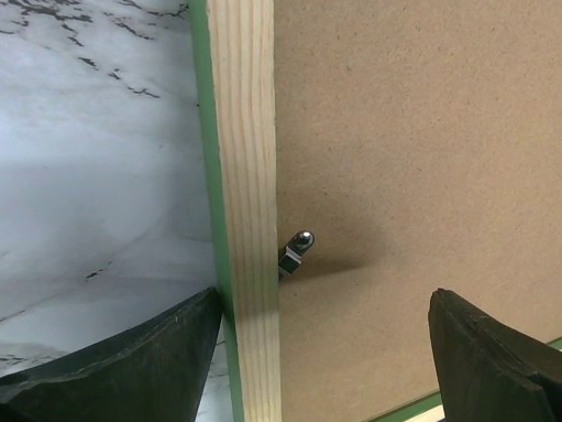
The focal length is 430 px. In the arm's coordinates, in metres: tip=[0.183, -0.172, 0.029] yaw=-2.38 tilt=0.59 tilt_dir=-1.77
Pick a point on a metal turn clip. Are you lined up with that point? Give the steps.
Metal turn clip: pixel (296, 249)
Spot straight below the gripper: (308, 279)
Error right in the picture ≈ -0.004 m
Error up in the picture ≈ 0.015 m
Picture right, in the arm's axes = (cos(yaw), sin(yaw)) = (cos(-2.38), sin(-2.38)) = (-0.724, -0.690)
Picture up, in the arm's axes = (-sin(yaw), cos(yaw)) = (0.690, -0.724)
Move = error right * picture right + error up * picture up = -0.004 * (-0.724, -0.690) + 0.015 * (0.690, -0.724) = (0.013, -0.008) m
Goal = tip + move = (0.183, -0.172) + (0.013, -0.008) = (0.196, -0.180) m
Distance to move = sqrt(0.013^2 + (-0.008)^2) = 0.015 m
Lined up (within 0.02 m)? 0.015 < 0.02, so yes
